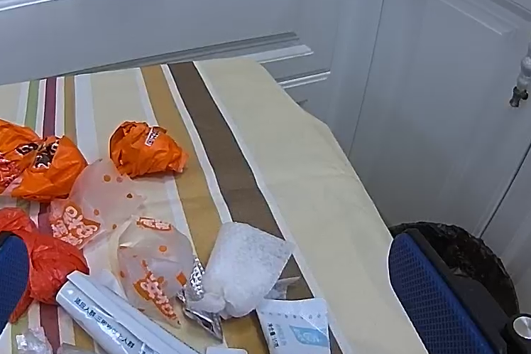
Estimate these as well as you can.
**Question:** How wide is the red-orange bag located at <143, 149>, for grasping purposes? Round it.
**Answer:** I'd put it at 4 cm.

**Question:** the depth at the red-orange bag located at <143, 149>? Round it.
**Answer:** The red-orange bag located at <143, 149> sits about 33 cm away.

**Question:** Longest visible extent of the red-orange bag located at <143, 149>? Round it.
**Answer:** Approximately 6 cm.

